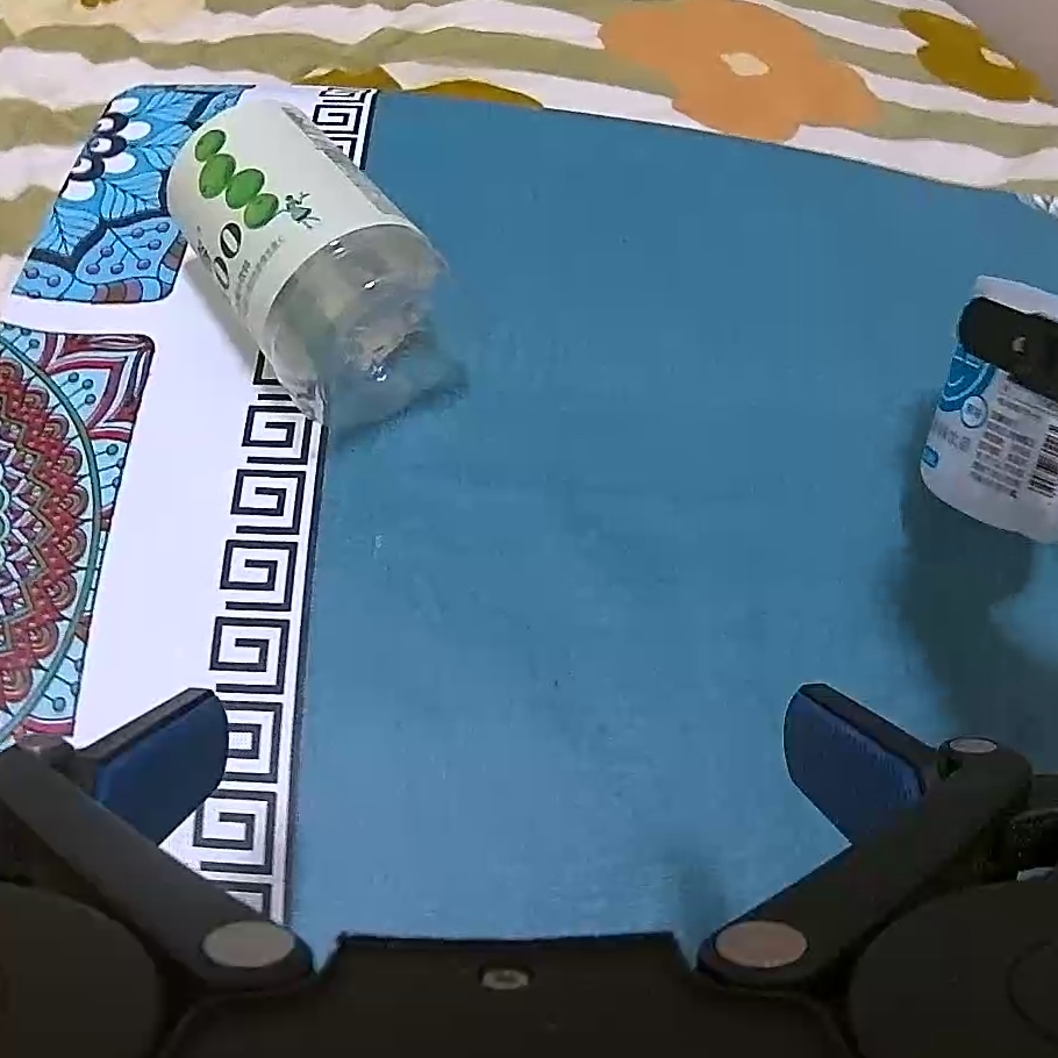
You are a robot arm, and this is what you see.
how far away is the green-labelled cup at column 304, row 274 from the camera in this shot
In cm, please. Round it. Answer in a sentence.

The green-labelled cup at column 304, row 274 lies at roughly 24 cm from the camera.

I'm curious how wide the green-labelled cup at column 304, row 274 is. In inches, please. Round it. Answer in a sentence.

From the image, the width of the green-labelled cup at column 304, row 274 is estimated at 2 in.

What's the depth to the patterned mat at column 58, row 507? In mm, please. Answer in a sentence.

In this image, the depth of the patterned mat at column 58, row 507 is roughly 245 mm.

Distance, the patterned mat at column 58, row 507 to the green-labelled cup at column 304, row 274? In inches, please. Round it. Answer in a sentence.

A straight line from the patterned mat at column 58, row 507 to the green-labelled cup at column 304, row 274 would be 4 in long.

